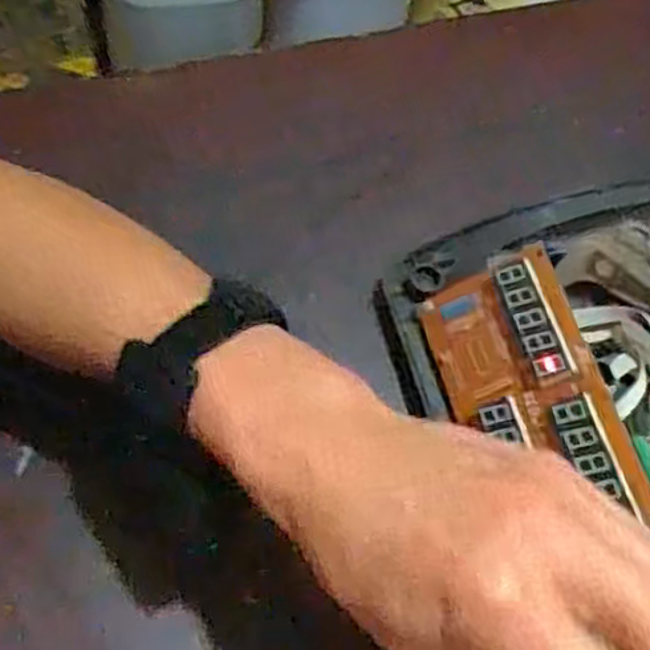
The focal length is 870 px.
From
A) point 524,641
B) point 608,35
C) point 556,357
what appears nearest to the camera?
point 524,641

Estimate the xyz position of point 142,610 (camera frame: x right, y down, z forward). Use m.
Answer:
(-0.088, 0.137, 0.433)

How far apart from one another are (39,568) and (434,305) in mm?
243

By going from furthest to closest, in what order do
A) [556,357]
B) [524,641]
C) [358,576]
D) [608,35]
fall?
[608,35] > [556,357] > [358,576] > [524,641]

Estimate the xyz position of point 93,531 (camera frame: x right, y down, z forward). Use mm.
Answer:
(-116, 102, 444)

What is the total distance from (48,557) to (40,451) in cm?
5.2

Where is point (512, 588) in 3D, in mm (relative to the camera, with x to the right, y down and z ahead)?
(52, 73, 254)

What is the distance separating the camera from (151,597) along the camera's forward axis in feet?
1.427

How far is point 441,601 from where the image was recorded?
263 mm

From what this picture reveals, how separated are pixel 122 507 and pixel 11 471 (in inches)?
2.39

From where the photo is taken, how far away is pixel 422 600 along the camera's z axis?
26.7 cm

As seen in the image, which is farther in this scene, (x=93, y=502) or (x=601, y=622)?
(x=93, y=502)

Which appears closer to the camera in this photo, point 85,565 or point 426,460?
point 426,460

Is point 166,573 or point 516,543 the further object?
point 166,573

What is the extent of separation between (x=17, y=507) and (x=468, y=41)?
44.9cm

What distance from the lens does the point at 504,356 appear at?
454 mm

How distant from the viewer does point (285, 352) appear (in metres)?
0.333

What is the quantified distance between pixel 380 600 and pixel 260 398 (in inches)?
3.20

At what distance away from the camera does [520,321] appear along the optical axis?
1.462 ft

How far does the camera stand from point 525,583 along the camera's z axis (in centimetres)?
25.5

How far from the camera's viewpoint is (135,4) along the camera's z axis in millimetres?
1134

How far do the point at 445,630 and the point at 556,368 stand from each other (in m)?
0.201

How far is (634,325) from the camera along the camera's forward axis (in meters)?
0.468
